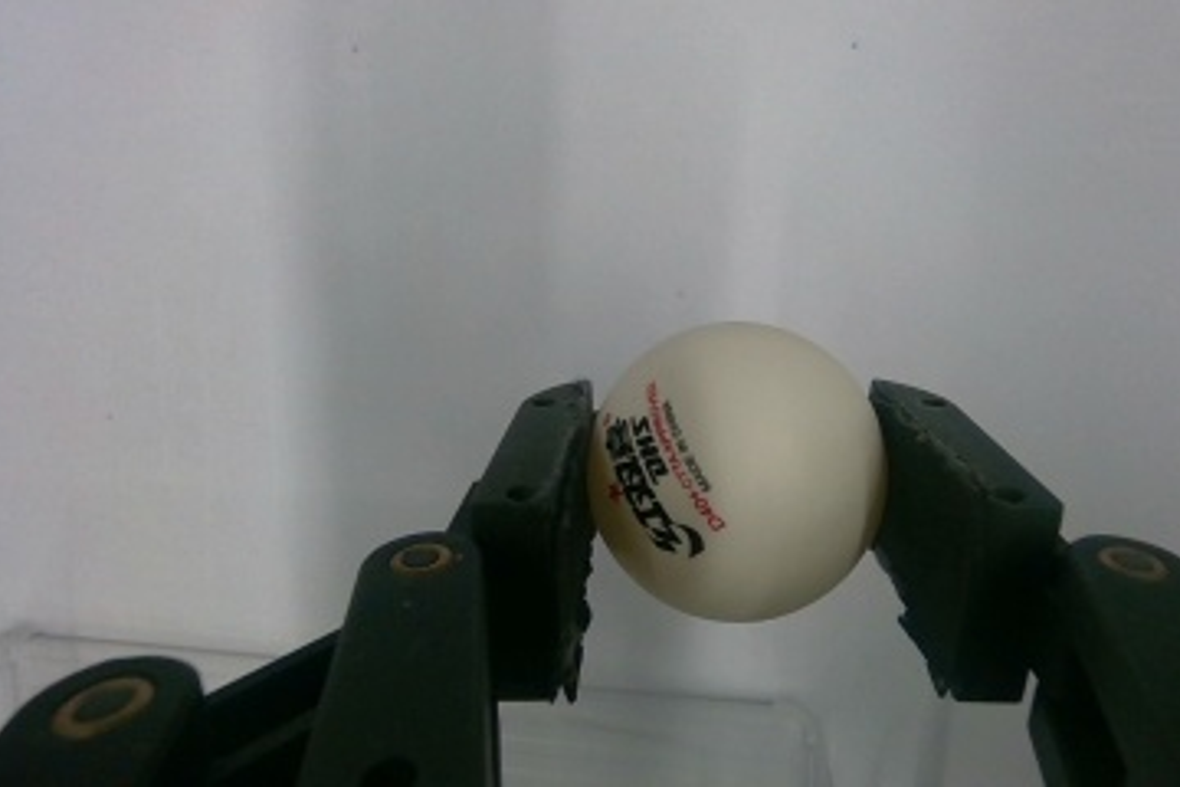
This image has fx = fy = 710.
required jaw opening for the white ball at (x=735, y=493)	3.5 cm.
